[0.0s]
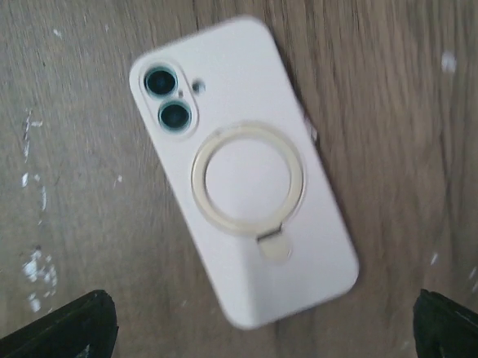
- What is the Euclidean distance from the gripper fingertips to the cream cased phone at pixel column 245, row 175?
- 80 millimeters
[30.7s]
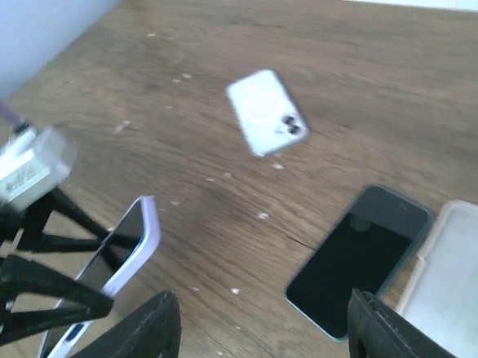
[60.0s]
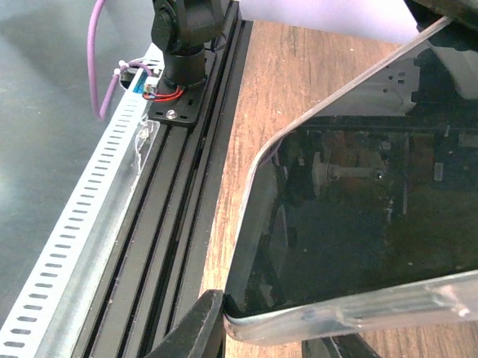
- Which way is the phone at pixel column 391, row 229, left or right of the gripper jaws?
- right
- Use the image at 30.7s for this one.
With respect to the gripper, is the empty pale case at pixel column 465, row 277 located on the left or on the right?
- right
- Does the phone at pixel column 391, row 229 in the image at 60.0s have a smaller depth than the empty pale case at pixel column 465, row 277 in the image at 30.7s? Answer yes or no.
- yes
